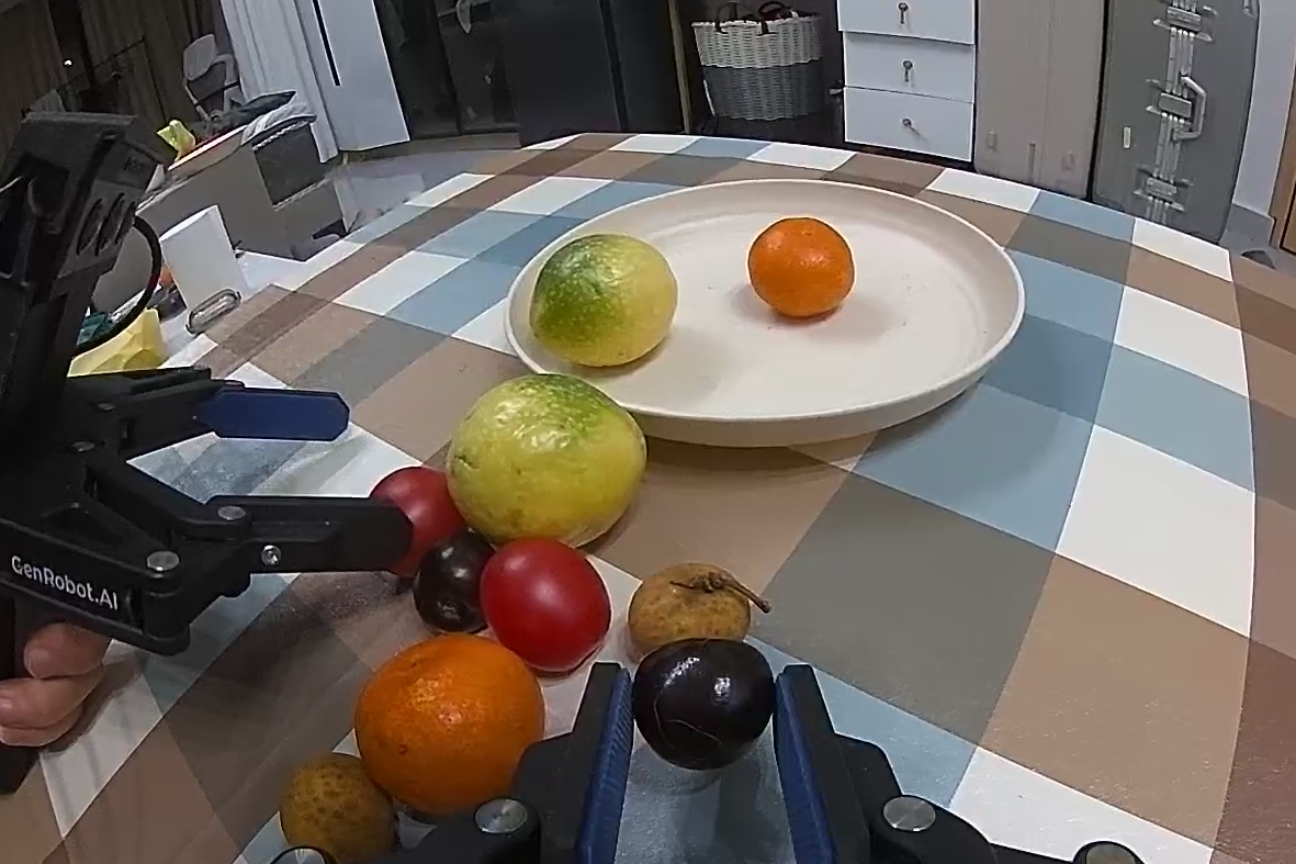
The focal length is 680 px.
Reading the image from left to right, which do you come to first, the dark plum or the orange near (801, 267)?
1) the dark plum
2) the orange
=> 1
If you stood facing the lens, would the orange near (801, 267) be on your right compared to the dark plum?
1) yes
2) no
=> 2
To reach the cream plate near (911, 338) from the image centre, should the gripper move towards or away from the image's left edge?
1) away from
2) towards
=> 1
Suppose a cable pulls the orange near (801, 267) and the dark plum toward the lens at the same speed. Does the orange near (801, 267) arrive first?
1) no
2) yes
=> 1
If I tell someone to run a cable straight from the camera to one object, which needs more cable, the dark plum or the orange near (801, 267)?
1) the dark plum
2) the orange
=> 2
